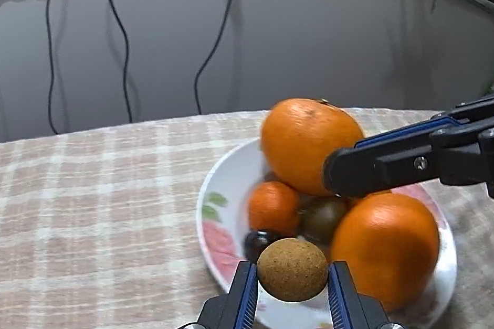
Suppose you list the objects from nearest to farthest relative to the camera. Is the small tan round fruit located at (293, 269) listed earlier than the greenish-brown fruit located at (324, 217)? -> yes
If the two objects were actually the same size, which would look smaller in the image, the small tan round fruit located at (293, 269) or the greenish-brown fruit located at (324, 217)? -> the greenish-brown fruit
